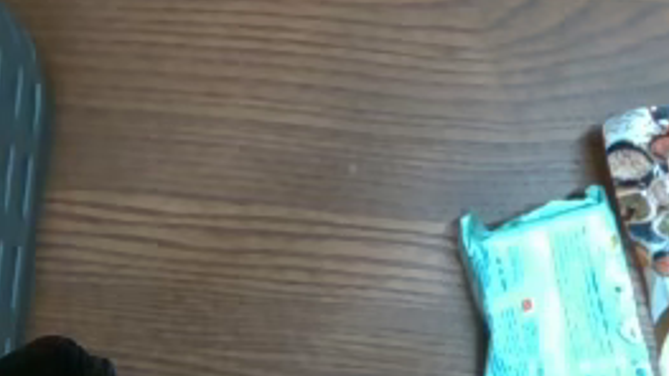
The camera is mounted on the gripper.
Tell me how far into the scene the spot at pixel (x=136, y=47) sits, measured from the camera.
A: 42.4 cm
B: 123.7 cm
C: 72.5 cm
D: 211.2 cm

A

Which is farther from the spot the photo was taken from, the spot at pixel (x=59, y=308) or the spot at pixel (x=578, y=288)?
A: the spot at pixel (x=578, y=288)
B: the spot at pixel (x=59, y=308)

B

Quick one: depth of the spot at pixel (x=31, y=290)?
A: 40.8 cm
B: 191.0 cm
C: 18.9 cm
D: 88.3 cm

A

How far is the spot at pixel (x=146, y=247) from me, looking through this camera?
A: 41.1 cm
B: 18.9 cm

A

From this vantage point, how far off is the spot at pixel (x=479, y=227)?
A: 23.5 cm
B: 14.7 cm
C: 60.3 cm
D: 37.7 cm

D

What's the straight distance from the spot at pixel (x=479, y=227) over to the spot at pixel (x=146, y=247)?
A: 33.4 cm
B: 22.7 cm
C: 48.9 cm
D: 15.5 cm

D

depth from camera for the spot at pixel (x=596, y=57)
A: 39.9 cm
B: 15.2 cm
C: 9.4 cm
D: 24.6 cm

A

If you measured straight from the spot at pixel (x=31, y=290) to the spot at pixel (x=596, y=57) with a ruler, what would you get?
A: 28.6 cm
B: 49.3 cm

A

